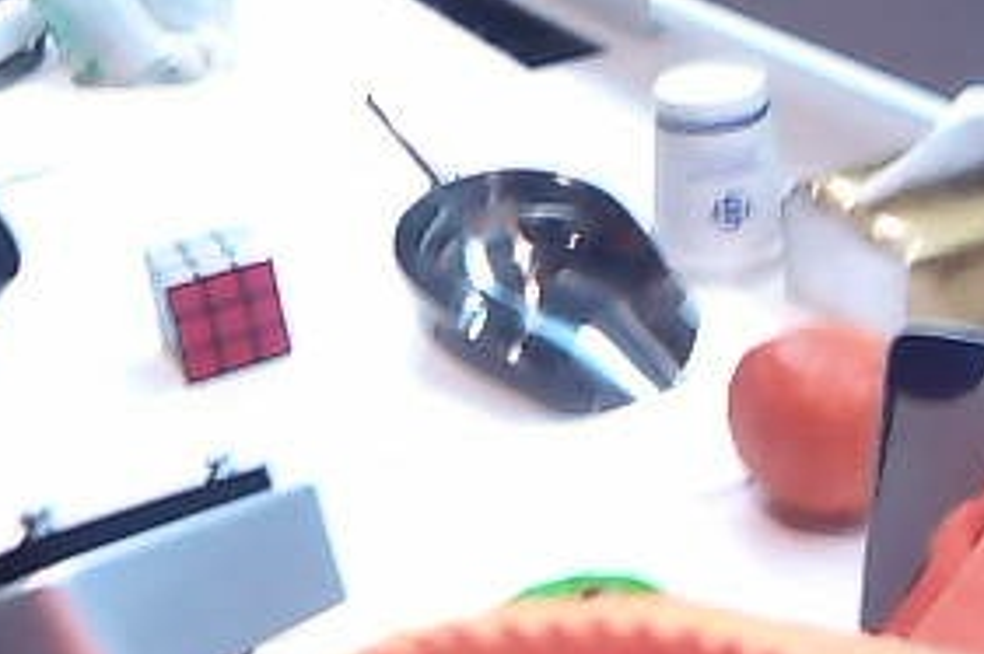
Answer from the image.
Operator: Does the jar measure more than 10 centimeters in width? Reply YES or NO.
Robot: NO
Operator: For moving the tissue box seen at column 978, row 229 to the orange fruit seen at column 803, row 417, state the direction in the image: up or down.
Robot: Down
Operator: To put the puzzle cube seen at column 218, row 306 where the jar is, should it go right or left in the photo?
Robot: Right
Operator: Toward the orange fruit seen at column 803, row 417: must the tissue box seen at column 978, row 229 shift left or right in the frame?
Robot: Left
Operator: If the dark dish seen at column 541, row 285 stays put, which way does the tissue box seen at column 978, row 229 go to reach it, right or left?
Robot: Left
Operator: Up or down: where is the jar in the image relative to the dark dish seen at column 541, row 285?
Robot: Up
